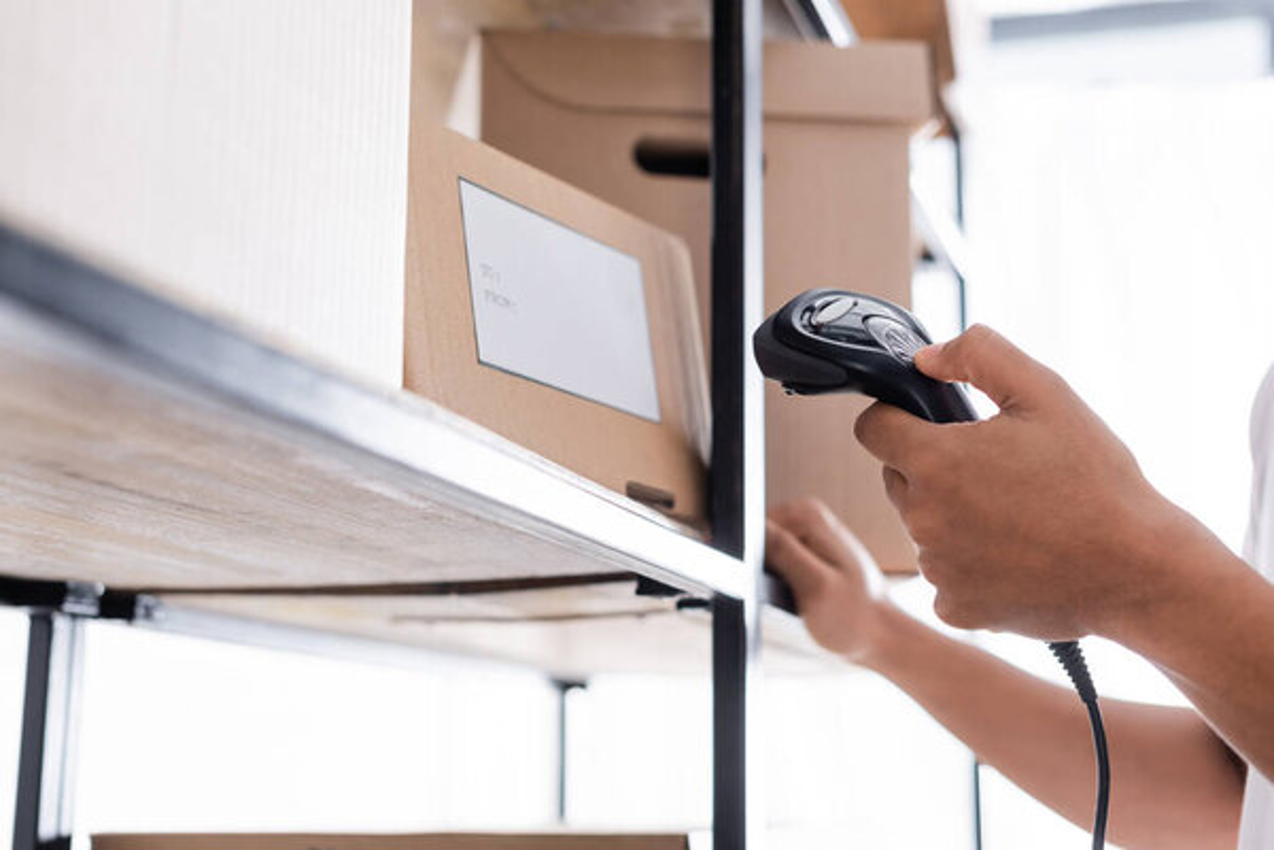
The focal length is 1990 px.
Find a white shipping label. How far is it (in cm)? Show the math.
Location: (557, 304)
Edge pixels: (461, 181), (657, 421)
Size in the image = √((657 − 461)² + (421 − 181)²) = 310 px
True size ≈ 15.5 cm
Depth = focal length × true size / size in the image = 1990 × 15.5 / 310 = 99.5 cm
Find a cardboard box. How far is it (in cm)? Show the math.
Location: (807, 194)
Edge pixels: (604, 37), (914, 559)
Size in the image = √((914 − 604)² + (559 − 37)²) = 607 px
True size ≈ 37.5 cm
Depth = focal length × true size / size in the image = 1990 × 37.5 / 607 = 122.9 cm
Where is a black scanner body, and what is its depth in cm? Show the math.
Location: (854, 353)
Edge pixels: (765, 321), (975, 413)
Size in the image = √((975 − 765)² + (413 − 321)²) = 229 px
True size ≈ 10.7 cm
Depth = focal length × true size / size in the image = 1990 × 10.7 / 229 = 93.0 cm
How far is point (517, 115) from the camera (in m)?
1.237
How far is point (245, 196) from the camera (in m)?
0.694
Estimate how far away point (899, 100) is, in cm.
121.8
